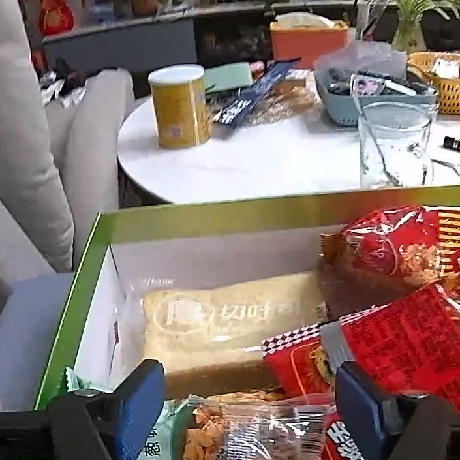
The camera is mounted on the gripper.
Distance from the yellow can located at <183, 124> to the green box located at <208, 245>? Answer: It comes to 18.6 inches.
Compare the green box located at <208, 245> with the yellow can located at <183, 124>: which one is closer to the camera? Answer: Looks like the green box.
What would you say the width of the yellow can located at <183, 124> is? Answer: Something like 3.1 inches.
